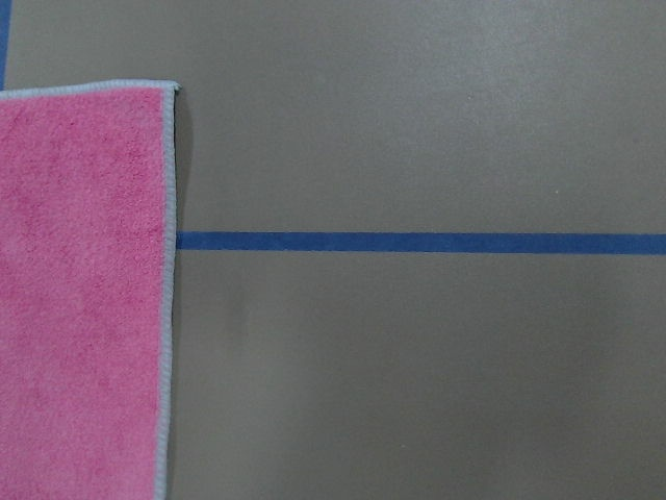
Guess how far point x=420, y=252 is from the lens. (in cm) 24.7 centimetres
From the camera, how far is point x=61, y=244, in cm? 27.4 centimetres
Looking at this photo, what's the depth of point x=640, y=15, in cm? 24.3 centimetres
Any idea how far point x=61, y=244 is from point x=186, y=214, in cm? 7.5 centimetres
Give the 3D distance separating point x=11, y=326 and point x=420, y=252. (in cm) 23.3 centimetres
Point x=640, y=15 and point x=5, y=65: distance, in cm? 36.5 centimetres
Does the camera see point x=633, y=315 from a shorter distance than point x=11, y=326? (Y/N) Y
